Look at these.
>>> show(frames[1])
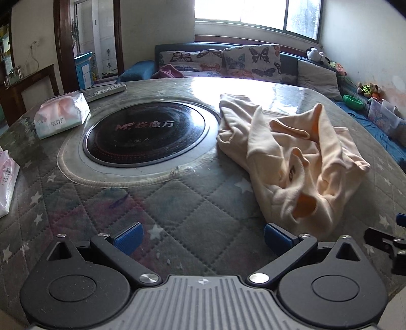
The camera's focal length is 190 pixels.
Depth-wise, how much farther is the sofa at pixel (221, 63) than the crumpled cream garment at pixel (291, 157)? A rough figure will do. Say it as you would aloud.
one hundred forty centimetres
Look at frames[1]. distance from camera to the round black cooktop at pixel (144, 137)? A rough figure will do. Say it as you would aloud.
thirty centimetres
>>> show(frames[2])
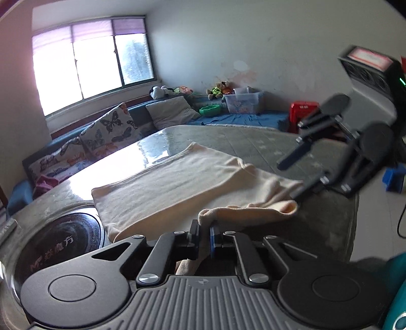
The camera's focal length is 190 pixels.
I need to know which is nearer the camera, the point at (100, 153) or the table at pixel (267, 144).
the table at pixel (267, 144)
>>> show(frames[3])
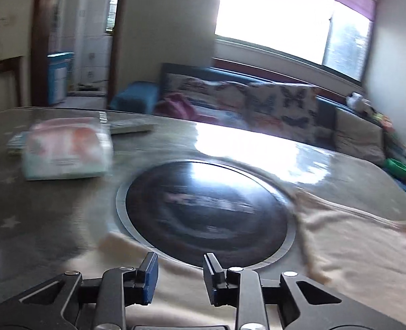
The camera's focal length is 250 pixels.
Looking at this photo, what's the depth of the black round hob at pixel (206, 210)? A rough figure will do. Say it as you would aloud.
thirty-two centimetres
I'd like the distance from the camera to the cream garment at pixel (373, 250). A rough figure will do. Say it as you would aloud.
twenty-nine centimetres
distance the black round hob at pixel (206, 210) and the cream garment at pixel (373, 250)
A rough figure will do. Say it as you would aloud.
twenty-six centimetres
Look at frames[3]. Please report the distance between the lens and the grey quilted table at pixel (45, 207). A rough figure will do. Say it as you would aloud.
twenty-six centimetres
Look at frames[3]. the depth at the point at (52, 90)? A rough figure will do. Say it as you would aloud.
two hundred fifty-six centimetres
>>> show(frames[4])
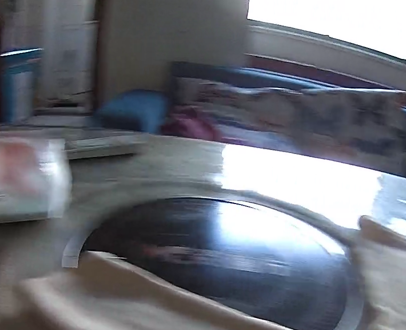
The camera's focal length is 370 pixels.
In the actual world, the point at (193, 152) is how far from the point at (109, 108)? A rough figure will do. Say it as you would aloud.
ninety-one centimetres
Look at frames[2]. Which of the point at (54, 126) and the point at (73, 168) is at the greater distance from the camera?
the point at (54, 126)
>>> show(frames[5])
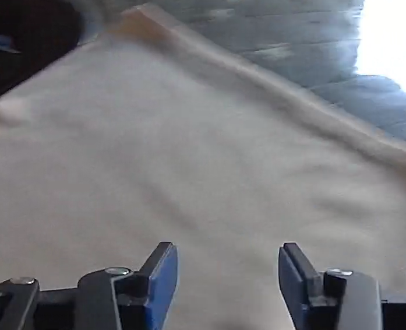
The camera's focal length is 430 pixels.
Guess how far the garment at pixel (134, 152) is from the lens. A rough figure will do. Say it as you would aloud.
twenty-six centimetres
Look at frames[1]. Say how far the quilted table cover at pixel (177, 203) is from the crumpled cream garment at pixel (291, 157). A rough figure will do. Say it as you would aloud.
fourteen centimetres
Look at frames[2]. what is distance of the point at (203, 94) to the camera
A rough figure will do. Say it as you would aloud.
two hundred forty-nine centimetres
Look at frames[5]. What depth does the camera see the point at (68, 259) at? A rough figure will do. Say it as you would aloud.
twenty-one centimetres
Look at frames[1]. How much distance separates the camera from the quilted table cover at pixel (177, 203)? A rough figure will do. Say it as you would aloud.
twenty centimetres
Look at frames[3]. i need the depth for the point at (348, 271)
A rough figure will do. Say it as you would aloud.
twenty-four centimetres
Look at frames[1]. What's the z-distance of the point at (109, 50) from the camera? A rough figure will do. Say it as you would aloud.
three hundred centimetres
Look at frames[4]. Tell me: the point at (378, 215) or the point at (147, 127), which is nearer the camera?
the point at (378, 215)
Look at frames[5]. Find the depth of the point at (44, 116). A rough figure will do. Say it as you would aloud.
twenty-eight centimetres
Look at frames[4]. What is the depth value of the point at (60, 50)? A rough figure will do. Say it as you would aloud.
three hundred ninety-one centimetres
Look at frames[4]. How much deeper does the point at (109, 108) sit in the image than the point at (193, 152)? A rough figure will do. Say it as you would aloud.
eighty-two centimetres
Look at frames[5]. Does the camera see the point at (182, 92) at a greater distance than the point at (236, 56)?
no
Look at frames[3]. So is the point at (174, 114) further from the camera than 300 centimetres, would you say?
no
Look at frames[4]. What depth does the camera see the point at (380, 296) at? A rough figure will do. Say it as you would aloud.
twenty-five centimetres
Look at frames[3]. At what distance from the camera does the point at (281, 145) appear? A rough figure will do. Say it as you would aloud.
sixty-one centimetres
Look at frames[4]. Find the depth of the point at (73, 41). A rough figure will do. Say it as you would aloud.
three hundred ninety-two centimetres
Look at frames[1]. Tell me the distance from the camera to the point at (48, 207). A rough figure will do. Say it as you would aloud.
nineteen centimetres
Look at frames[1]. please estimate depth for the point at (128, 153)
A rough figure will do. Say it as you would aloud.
twenty-seven centimetres
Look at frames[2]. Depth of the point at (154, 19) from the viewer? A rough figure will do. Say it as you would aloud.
two hundred twenty-six centimetres
